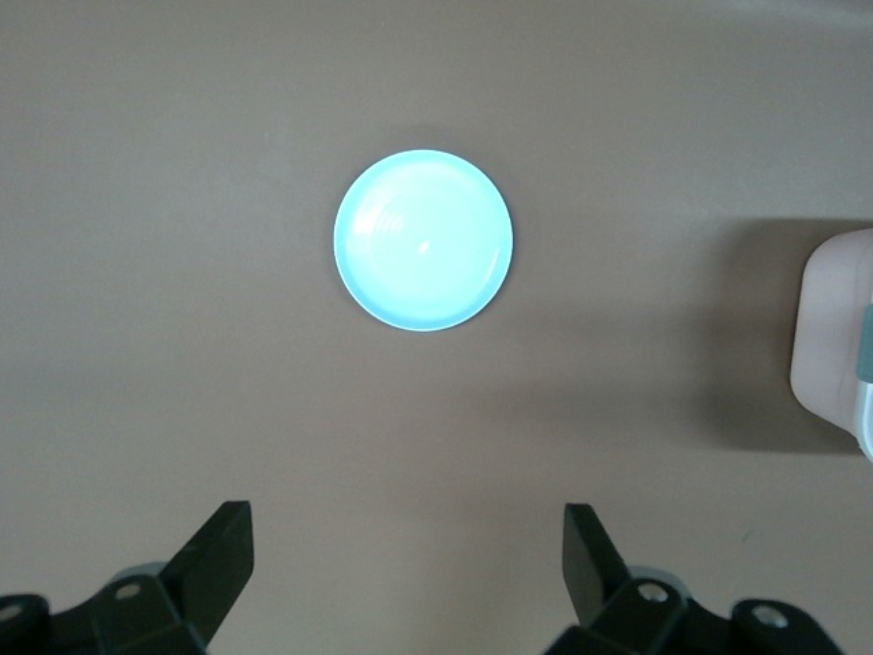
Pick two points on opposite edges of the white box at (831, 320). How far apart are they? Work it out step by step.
True span: about 18.6 cm
Edges: (831, 238), (831, 423)
Span in pixels = 423 - 238 = 185 px
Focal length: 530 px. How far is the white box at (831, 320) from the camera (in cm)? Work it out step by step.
Distance = focal length * true span / span in pixels = 530 * 18.6 / 185 = 53.3 cm
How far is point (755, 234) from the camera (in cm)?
56.0
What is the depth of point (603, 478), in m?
0.601
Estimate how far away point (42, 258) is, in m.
0.580
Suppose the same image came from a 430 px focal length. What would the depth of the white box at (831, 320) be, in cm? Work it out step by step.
Distance = focal length * true span / span in pixels = 430 * 18.6 / 185 = 43.2 cm
